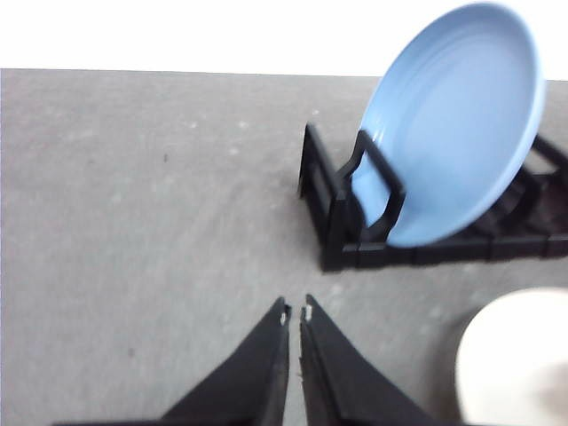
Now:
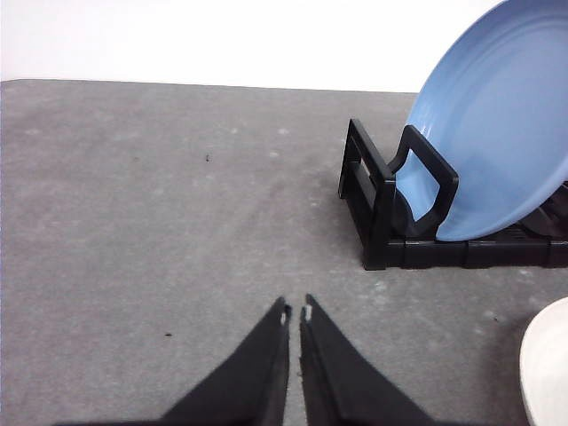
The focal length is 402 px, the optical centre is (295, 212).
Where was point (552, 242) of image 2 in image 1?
[494, 241]
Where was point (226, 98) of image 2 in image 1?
[184, 87]
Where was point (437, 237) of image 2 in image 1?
[388, 242]
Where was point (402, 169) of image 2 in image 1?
[357, 170]
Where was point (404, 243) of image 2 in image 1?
[357, 249]
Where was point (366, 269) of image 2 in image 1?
[323, 272]
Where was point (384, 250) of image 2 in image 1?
[339, 256]
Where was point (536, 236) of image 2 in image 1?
[479, 234]
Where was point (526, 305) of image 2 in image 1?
[468, 303]
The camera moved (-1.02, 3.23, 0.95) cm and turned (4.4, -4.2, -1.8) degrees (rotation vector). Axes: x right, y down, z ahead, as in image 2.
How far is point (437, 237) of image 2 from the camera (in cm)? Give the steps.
Same point in image 1: (388, 242)
Lens distortion: small
Corrected for the turn = (388, 242) rotated by (-4.4, 4.2, 1.8) degrees = (419, 278)
Disparity in y = 278 - 237 = 41 px
Pixels from centre = 278 - 212 = 66 px
Depth = (focal length · move down - pixels from centre · move ahead) / disparity = (402 · 3.23 - 66 · 0.95) / 41 = (1298.46 - 62.7) / 41 = 1235.76 / 41 = 30.1 cm
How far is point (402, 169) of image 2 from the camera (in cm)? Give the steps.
Same point in image 1: (357, 170)
Lens distortion: small
Corrected for the turn = (357, 170) rotated by (-4.4, 4.2, 1.8) degrees = (388, 203)
Disparity in y = 203 - 169 = 34 px
Pixels from centre = 203 - 212 = -9 px
Depth = (focal length · move down - pixels from centre · move ahead) / disparity = (402 · 3.23 - (-9) · 0.95) / 34 = (1298.46 - (-8.55)) / 34 = 1307.01 / 34 = 38.4 cm
